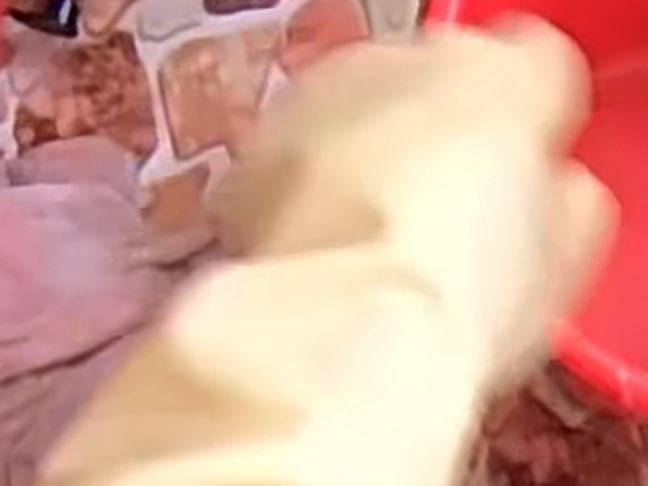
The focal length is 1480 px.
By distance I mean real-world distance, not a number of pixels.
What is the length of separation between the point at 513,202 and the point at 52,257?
35.2cm

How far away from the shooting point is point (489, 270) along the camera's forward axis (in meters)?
0.370

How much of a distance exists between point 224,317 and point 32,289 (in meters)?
0.350

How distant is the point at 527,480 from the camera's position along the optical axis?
71.8 centimetres

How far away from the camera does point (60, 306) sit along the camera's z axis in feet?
2.240

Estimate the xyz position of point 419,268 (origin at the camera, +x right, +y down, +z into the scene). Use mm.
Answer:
(23, 6, 361)

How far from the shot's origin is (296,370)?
34.2 centimetres

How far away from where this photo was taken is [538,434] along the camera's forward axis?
0.721 meters

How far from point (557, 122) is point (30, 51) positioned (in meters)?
0.449

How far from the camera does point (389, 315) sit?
353 mm

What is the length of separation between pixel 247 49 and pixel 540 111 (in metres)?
0.397

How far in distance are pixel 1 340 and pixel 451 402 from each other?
0.366 m

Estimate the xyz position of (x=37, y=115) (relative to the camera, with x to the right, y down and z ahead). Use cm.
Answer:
(-14.9, -6.7, 77.9)

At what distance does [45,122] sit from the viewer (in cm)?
77.8

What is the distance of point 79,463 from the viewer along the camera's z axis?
0.342 m

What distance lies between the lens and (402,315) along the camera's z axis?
354 millimetres

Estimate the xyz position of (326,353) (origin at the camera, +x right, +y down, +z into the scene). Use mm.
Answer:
(1, 25, 345)
